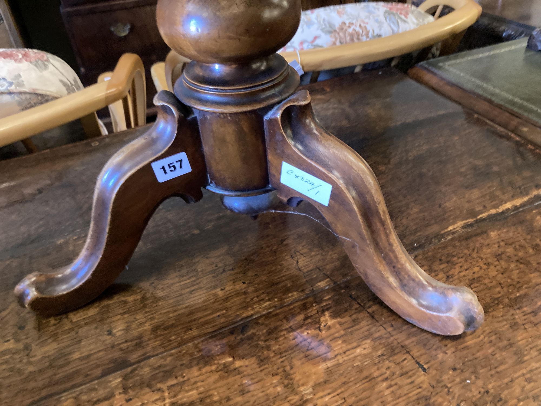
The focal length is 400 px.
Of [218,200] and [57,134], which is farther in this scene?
[57,134]

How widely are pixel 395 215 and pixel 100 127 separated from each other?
2.33 ft

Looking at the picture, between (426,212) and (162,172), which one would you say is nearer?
(162,172)

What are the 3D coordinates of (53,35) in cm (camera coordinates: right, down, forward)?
(-107, -83, 196)

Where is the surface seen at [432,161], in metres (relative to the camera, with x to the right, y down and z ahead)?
(0.27, -0.07, 0.66)

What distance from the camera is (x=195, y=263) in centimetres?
51

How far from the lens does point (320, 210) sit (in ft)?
1.47

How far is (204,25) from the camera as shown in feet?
1.10

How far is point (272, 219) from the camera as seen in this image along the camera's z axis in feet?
1.91

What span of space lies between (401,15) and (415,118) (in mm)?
625

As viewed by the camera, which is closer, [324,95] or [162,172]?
[162,172]

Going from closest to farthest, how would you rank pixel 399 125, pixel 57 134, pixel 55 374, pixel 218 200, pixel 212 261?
pixel 55 374 → pixel 212 261 → pixel 218 200 → pixel 399 125 → pixel 57 134

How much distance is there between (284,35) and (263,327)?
302mm

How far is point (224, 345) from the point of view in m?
0.42

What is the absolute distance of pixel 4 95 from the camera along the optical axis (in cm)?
81

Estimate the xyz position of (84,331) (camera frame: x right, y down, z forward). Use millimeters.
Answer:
(-208, 144, 444)

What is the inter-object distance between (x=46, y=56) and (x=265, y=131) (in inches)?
31.2

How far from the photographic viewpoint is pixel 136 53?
5.48 feet

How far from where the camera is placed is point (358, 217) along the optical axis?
16.3 inches

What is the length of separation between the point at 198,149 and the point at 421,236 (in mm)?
315

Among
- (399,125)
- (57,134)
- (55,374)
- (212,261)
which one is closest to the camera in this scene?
(55,374)

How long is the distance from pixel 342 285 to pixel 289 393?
0.48 feet

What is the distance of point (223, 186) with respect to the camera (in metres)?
0.45
